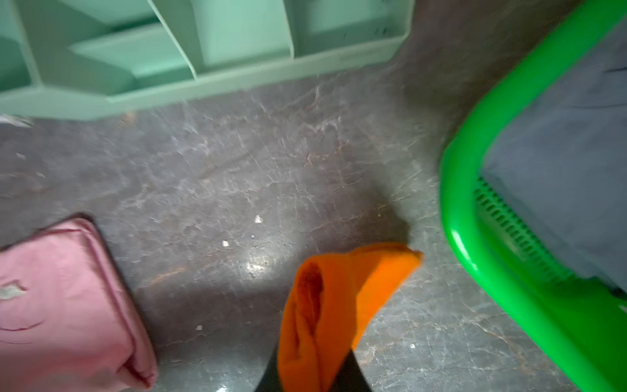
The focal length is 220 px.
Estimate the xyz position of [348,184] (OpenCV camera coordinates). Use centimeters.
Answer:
(3.9, -0.8, 21.8)

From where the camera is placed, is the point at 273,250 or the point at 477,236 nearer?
the point at 477,236

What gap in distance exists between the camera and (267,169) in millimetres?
225

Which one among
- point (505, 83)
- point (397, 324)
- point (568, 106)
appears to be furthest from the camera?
point (397, 324)

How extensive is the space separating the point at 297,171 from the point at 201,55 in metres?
0.122

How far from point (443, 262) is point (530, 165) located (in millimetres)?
107

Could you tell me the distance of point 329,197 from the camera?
223 mm

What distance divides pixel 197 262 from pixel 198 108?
160 millimetres

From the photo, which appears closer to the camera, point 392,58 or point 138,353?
point 392,58

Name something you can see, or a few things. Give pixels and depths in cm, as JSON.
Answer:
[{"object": "pink t-shirt", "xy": [60, 305], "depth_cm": 27.6}]

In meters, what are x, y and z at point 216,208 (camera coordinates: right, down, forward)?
(-0.102, 0.017, 0.240)

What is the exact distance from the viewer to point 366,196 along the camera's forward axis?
0.717ft

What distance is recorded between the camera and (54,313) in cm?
28.1

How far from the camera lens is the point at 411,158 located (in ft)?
0.680

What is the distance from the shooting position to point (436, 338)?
9.51 inches

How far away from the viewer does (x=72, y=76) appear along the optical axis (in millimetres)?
158

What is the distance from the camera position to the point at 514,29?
0.179 metres

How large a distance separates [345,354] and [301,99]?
0.628 ft
